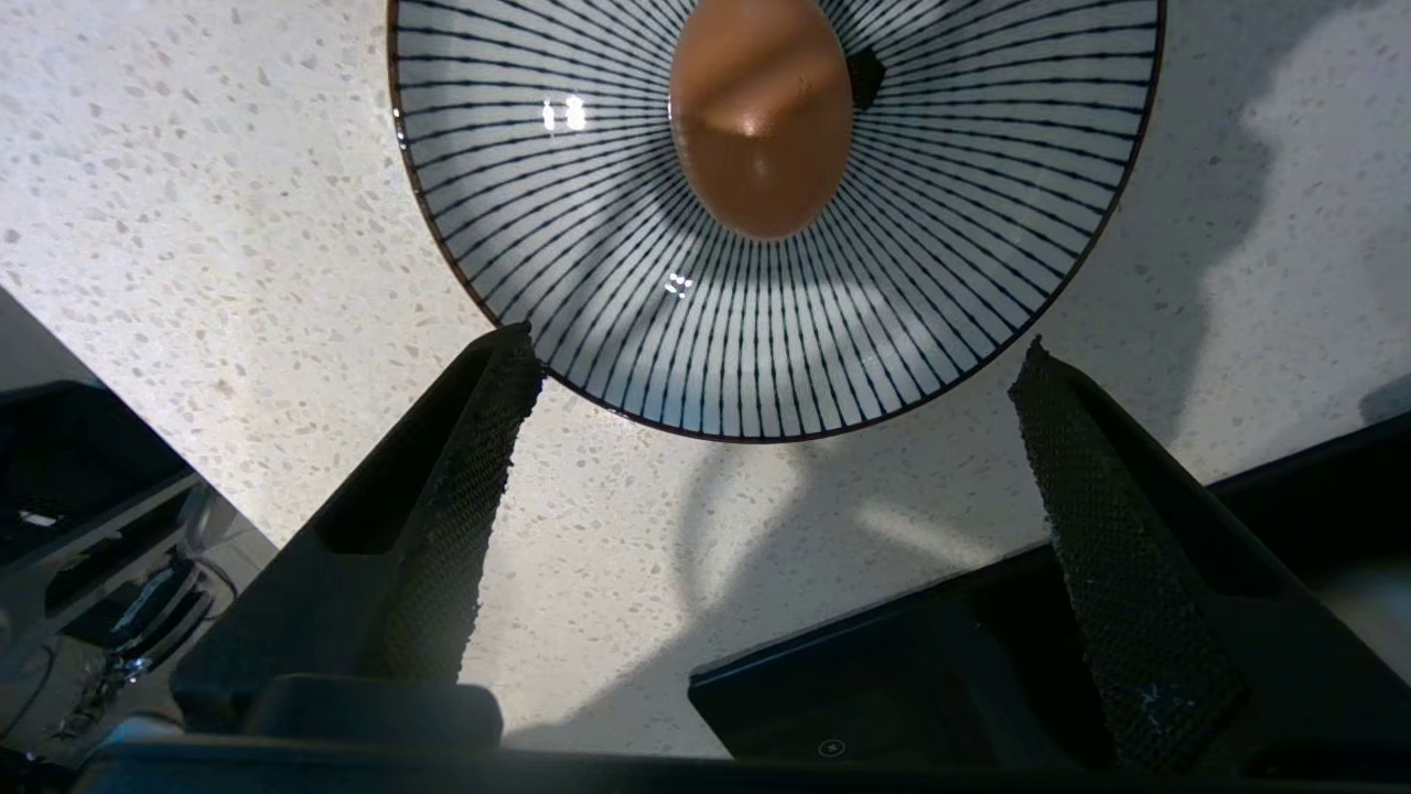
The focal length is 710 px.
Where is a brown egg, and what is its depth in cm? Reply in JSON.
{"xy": [762, 92], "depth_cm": 15.4}
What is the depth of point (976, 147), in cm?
19.5
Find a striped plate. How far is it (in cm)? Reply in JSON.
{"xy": [742, 340], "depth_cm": 22.1}
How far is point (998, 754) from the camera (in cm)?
33.2
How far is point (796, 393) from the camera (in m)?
0.221
